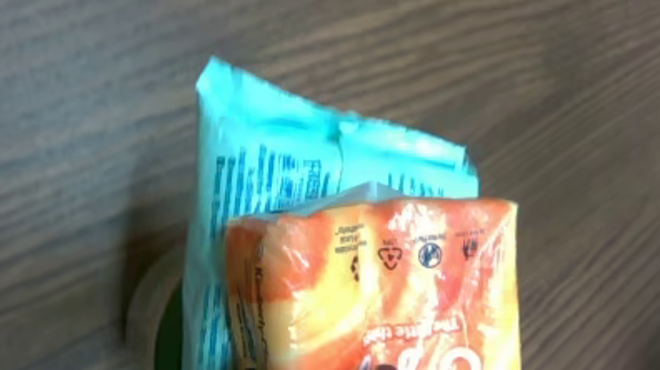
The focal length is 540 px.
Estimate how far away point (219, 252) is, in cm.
11.2
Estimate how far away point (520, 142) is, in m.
0.288
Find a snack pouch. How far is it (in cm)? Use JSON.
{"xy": [372, 275], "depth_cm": 9.3}
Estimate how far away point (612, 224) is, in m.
0.315
